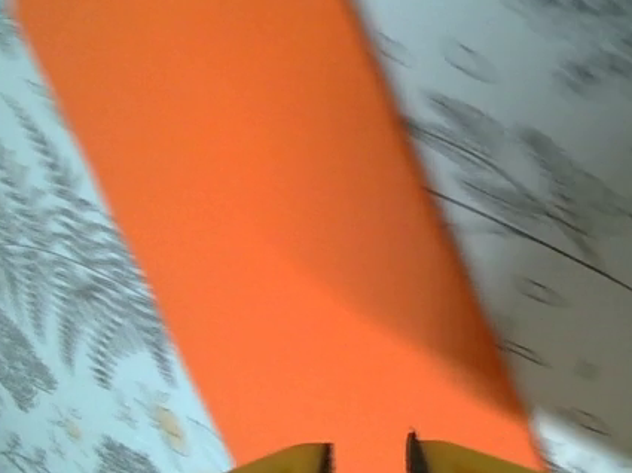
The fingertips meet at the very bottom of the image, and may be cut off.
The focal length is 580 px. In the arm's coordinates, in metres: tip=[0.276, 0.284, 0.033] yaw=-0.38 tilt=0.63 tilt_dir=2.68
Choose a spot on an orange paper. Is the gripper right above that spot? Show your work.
Orange paper: at (188, 17)
Spot straight below the gripper: (443, 393)
Offset right in the image ≈ -0.059 m
Offset up in the image ≈ 0.067 m
Image right, in the arm's axes = (cos(yaw), sin(yaw)) = (cos(-0.38), sin(-0.38)) = (0.929, -0.371)
Image up, in the arm's axes = (-sin(yaw), cos(yaw)) = (0.371, 0.929)
Move = offset right × image right + offset up × image up = -0.059 × (0.929, -0.371) + 0.067 × (0.371, 0.929) = (-0.030, 0.084) m
New position = tip + move = (0.276, 0.284) + (-0.030, 0.084) = (0.246, 0.368) m
Distance to move = √((-0.030)² + 0.084²) = 0.089 m
Lined up (within 0.02 m)? 0.089 ≥ 0.02, so no
